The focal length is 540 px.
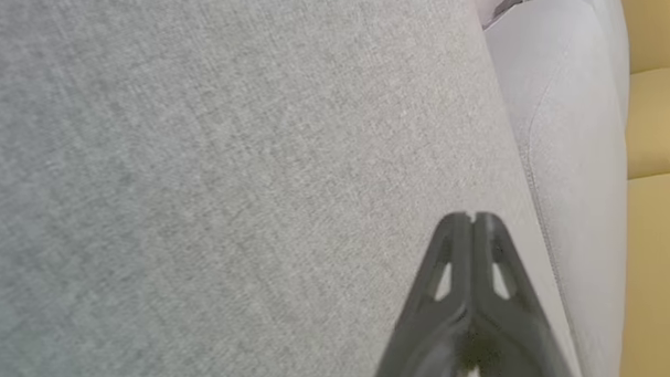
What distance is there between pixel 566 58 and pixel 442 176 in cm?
77.6

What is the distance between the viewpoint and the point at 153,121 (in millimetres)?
157

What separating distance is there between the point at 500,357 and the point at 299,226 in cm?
12.9

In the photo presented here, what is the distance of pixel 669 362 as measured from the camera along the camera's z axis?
0.885 m

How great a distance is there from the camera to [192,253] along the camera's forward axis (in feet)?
0.525

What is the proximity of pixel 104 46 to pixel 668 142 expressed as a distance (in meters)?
1.914

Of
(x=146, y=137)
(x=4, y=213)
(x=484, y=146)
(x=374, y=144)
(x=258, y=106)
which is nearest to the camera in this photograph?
(x=4, y=213)

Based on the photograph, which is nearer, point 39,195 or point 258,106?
point 39,195

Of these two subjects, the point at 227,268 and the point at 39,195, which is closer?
the point at 39,195

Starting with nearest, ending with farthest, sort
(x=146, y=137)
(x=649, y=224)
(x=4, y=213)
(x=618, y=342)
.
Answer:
(x=4, y=213), (x=146, y=137), (x=618, y=342), (x=649, y=224)

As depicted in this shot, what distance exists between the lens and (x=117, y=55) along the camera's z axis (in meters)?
0.152

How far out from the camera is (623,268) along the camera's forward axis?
0.987m

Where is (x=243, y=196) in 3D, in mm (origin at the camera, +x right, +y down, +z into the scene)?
(-27, 2, 176)

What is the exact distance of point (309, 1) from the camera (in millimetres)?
216

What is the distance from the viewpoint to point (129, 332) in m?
0.145

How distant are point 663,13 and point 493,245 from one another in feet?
9.336

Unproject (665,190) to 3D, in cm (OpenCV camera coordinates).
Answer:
(95.9, 0.7, 141.6)

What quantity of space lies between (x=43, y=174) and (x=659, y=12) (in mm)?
2855

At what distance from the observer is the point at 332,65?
220 millimetres

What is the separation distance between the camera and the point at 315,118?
20.6 centimetres

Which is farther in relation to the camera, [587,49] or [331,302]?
[587,49]

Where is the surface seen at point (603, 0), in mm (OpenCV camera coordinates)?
(900, -647, 1681)

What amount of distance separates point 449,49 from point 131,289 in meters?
0.245
